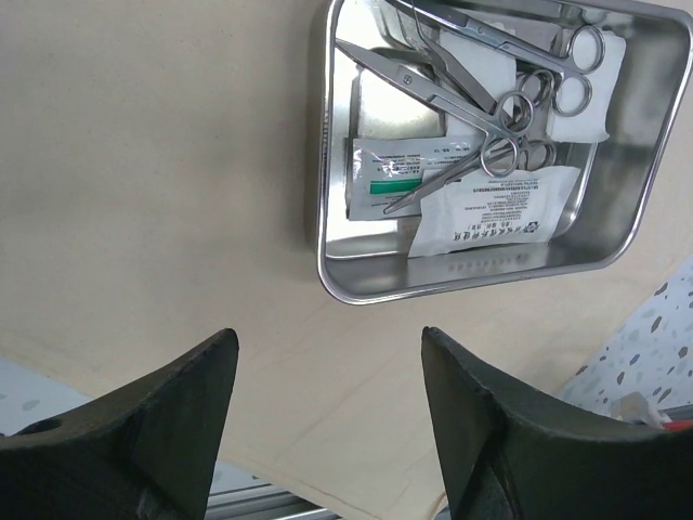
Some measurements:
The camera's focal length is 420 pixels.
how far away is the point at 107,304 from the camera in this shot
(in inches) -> About 8.5 inches from the camera.
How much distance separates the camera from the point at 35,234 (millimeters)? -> About 190 millimeters.
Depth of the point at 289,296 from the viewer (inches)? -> The camera is 10.0 inches from the point at 289,296.
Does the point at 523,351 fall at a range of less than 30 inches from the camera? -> yes
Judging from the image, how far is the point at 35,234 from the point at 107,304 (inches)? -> Around 1.8 inches.
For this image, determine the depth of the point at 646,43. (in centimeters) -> It's about 27.1 centimeters away.
